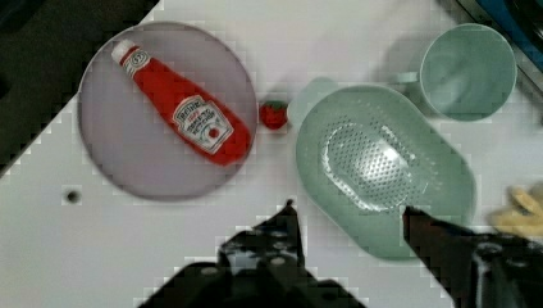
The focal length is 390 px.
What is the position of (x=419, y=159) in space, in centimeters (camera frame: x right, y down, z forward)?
(19.0, 1.3, 52.9)

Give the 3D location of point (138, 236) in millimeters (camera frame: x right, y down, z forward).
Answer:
(-201, 126, 574)

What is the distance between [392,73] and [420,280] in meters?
0.305

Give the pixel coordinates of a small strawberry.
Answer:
[273,114]

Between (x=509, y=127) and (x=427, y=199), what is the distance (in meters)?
0.185

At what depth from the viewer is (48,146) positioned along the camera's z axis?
57.4cm

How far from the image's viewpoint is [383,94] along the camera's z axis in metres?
0.502

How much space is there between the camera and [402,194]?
1.776 feet

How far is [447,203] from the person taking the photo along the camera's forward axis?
1.701 ft

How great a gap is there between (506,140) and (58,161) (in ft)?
2.162

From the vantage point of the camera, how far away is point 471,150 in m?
0.589

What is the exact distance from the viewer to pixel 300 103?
0.532 meters

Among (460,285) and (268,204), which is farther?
(268,204)

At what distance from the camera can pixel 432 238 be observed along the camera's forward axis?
15.6 cm

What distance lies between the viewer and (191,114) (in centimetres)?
51.5

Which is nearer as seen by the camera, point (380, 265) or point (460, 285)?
point (460, 285)

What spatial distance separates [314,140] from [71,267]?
394 millimetres
